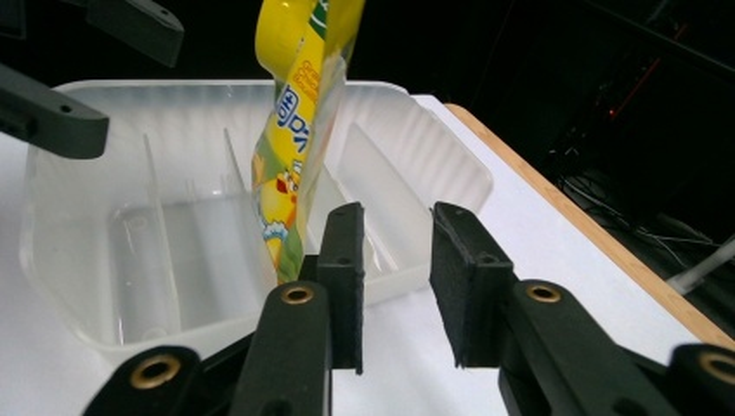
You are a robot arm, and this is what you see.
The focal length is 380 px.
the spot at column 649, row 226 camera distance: 62.5 inches
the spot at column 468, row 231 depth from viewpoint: 3.4 inches
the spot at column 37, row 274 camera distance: 5.3 inches
